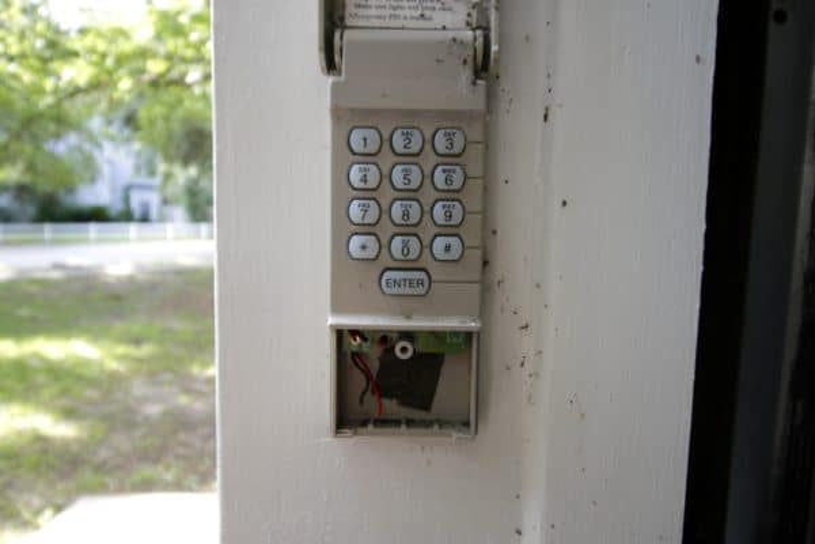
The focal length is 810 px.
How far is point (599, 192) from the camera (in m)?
0.27
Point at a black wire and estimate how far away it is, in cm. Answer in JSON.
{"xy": [364, 376], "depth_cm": 27.7}
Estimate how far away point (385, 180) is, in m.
0.26
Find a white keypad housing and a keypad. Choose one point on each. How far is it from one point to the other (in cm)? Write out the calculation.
White keypad housing: at (408, 212), depth ≈ 26.4 cm
Keypad: at (406, 206), depth ≈ 26.4 cm
Gap in the image plane ≈ 0.2 cm
Depth gap = 26.4 - 26.4 = 0.0 cm
Straight-line distance = √(gap in the image plane² + depth gap²) = √(0.2² + 0.0²) = 0.2 cm
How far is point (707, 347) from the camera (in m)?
0.28
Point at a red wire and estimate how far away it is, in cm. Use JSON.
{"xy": [372, 381], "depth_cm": 27.6}
